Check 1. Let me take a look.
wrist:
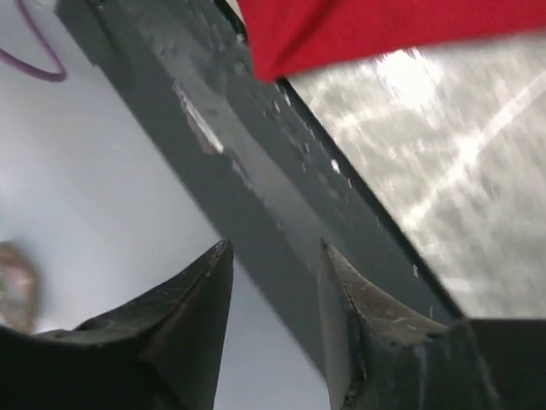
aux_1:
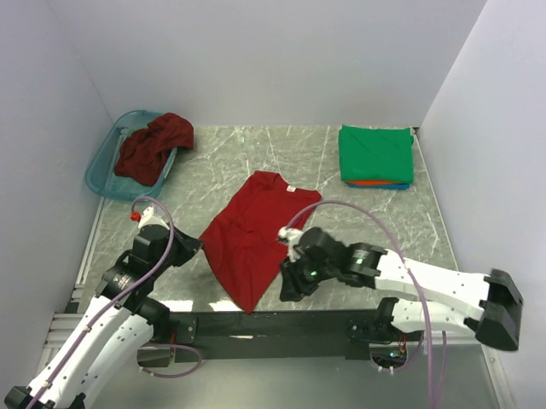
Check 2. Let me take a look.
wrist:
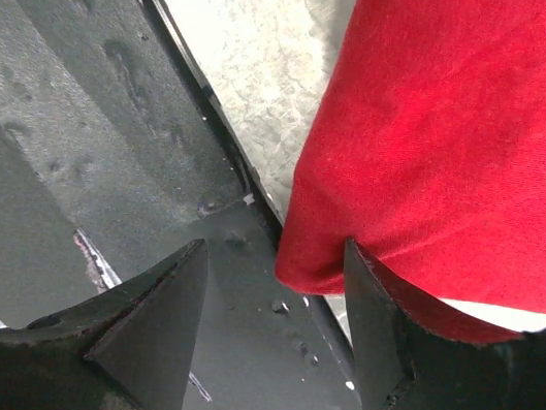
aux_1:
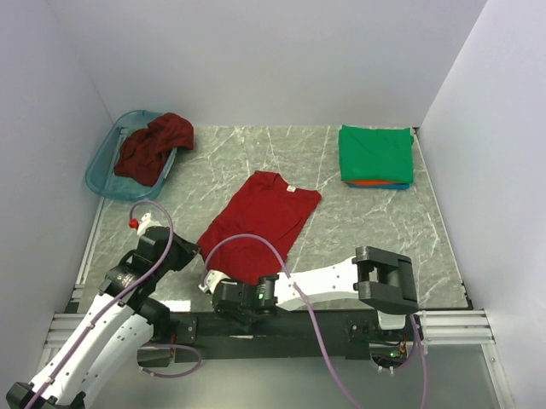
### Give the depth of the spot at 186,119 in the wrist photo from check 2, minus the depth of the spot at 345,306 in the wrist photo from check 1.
5.5 centimetres

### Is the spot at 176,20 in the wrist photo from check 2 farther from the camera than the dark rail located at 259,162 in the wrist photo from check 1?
no

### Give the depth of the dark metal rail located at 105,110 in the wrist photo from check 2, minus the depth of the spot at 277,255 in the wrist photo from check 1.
-15.3 centimetres

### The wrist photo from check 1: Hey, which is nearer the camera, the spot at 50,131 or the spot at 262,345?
the spot at 262,345

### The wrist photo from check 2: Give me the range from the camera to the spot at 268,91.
13.7 centimetres

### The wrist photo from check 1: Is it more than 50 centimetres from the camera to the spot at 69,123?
no

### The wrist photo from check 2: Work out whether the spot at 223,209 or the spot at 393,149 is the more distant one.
the spot at 223,209

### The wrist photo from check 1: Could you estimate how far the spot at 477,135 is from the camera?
20.0 centimetres

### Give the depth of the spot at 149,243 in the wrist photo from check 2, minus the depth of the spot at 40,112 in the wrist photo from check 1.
-25.4 centimetres

